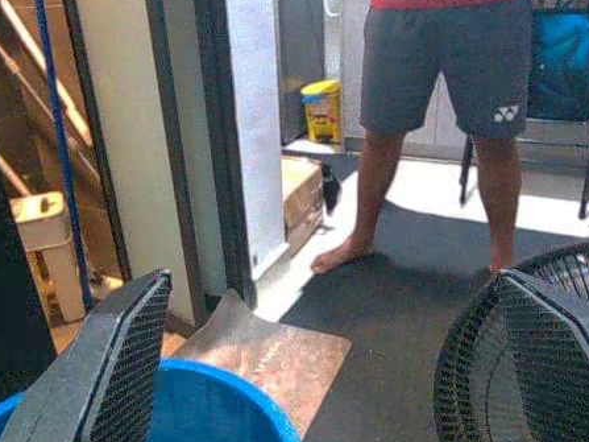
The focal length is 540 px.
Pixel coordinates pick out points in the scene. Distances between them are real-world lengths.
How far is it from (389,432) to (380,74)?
2.532ft

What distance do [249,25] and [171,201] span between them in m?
0.418

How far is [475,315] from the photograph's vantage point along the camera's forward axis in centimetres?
48.3

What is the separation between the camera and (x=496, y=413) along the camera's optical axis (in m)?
0.486

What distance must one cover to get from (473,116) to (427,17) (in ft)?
0.787

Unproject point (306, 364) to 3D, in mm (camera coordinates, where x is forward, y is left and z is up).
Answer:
(1181, -25, -314)

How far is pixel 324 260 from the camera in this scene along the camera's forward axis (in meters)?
1.511

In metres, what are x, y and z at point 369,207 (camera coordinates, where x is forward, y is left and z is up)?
(1.483, -0.206, 0.038)

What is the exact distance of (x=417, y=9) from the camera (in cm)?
115.9

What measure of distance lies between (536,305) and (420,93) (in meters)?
1.223

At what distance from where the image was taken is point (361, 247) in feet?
5.016

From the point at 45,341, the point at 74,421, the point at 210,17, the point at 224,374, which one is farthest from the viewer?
the point at 210,17

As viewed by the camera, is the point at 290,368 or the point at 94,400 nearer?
the point at 94,400

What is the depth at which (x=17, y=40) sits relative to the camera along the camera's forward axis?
1.347 metres

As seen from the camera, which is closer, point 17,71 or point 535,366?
point 535,366

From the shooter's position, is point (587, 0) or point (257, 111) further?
point (587, 0)

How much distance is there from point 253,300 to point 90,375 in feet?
4.230

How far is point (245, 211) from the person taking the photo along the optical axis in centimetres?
127.0

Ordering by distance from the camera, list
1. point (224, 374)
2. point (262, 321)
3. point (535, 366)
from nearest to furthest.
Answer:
point (535, 366), point (224, 374), point (262, 321)

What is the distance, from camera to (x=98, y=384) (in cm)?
7.4

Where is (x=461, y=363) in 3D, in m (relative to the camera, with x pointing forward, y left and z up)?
(0.494, -0.152, -0.130)

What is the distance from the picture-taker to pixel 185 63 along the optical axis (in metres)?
1.065

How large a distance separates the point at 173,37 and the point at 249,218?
0.453 m
